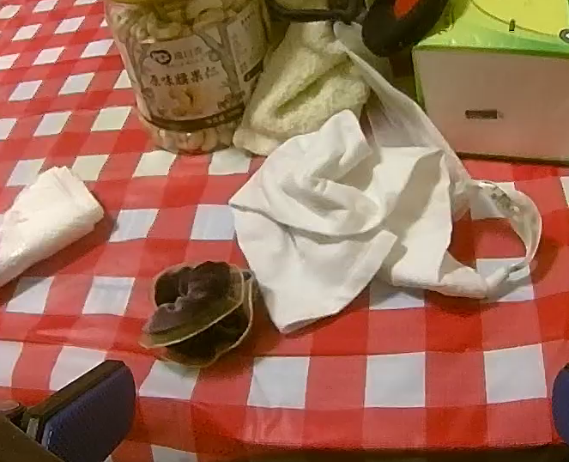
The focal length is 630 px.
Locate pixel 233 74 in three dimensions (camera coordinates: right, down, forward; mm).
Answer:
(-33, -99, 399)

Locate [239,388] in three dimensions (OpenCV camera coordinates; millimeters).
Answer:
(-22, 75, 300)

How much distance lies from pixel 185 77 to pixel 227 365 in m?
0.182

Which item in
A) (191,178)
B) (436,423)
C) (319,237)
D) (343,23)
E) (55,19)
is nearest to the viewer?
(436,423)

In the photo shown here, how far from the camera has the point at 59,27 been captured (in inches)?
23.95

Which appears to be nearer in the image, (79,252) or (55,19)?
(79,252)

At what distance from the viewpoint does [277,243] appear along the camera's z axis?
35.0cm

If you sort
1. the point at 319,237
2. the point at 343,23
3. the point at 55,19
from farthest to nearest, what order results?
the point at 55,19, the point at 343,23, the point at 319,237

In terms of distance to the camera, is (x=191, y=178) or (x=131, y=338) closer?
(x=131, y=338)

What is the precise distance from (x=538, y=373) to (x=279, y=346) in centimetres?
12.4

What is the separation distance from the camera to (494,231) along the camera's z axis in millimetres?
330

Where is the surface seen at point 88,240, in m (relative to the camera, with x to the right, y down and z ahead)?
(-0.125, 0.006, 0.396)

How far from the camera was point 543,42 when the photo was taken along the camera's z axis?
298 mm

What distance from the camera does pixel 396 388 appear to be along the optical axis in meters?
0.282

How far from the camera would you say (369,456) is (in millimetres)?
267

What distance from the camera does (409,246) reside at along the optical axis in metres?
0.314

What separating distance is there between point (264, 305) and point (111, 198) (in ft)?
0.489

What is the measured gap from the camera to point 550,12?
31.5cm

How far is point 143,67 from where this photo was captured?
0.388 m

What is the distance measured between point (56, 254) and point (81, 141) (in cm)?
11.4

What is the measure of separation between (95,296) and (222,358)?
0.097 m

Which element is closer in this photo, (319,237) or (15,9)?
(319,237)

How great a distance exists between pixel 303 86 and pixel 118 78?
20.5cm
